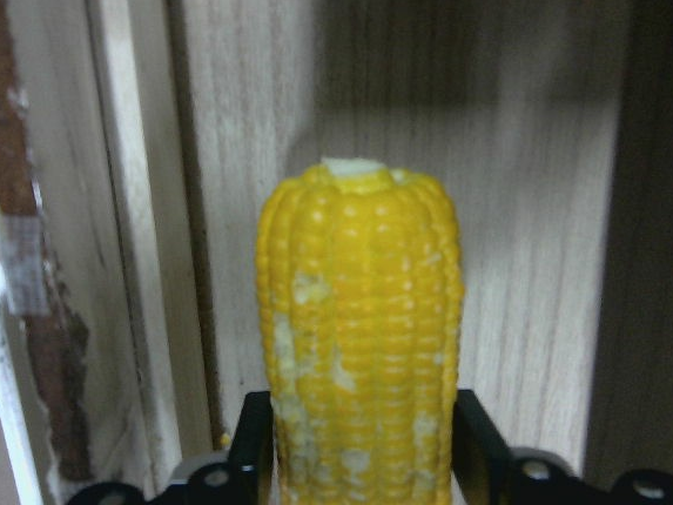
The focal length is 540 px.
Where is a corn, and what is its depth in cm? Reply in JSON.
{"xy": [358, 282], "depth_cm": 11.9}
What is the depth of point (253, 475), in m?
0.117
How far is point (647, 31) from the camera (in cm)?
16.2
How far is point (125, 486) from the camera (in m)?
0.106
